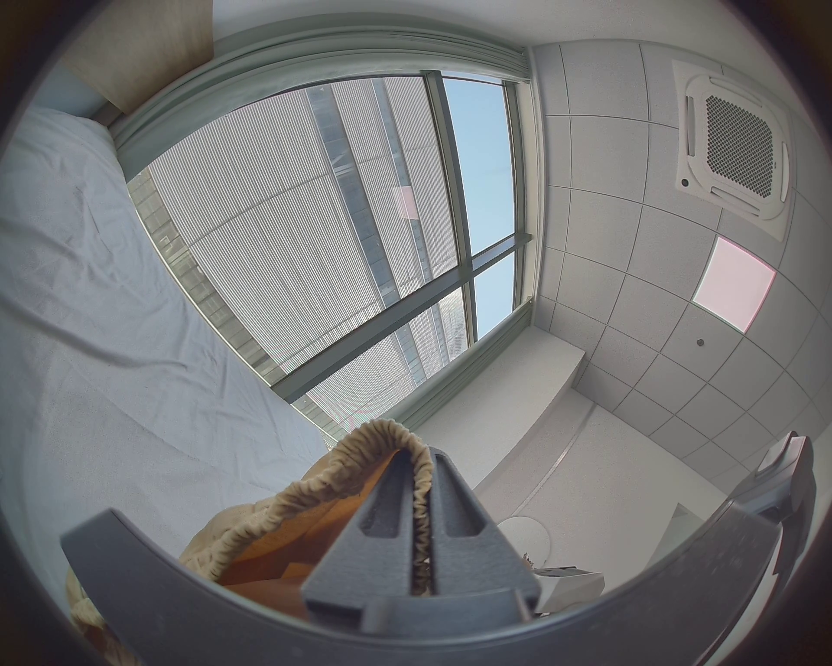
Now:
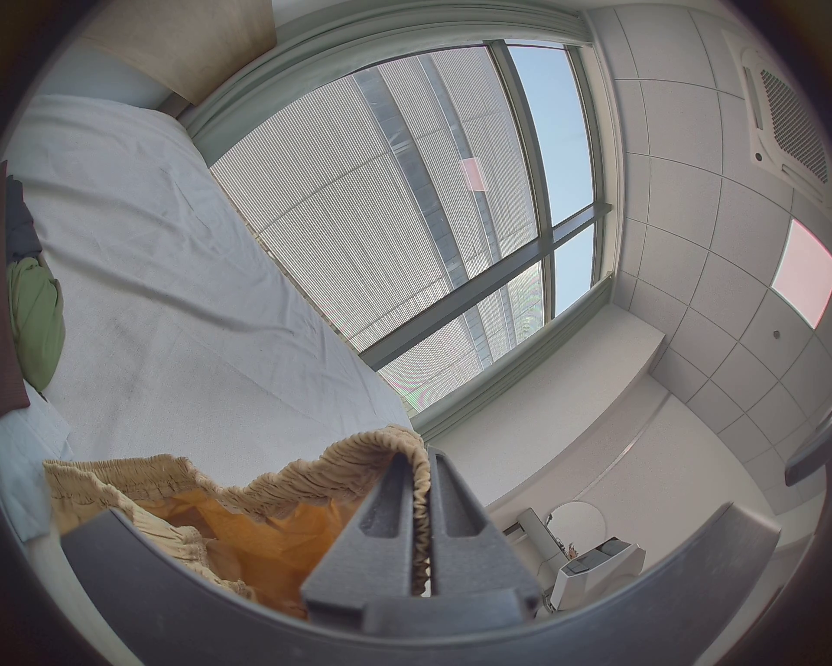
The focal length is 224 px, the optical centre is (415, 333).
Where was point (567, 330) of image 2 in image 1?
[490, 352]
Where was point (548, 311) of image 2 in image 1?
[470, 335]
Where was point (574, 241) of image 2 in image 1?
[494, 269]
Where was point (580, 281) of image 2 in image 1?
[501, 306]
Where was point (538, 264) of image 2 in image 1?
[460, 290]
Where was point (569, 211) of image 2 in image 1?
[488, 241]
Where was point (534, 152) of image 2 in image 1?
[455, 183]
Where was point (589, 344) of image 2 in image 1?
[512, 365]
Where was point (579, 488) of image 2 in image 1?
[516, 503]
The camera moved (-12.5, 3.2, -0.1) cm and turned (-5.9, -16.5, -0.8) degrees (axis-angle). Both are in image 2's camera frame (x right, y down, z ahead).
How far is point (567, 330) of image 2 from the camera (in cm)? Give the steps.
Match in image 1: (490, 352)
Lens distortion: too large to triangulate
Depth by eye ~ 200.5 cm
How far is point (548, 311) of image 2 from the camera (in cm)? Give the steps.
Match in image 1: (470, 335)
Lens distortion: too large to triangulate
Depth by eye ~ 197.3 cm
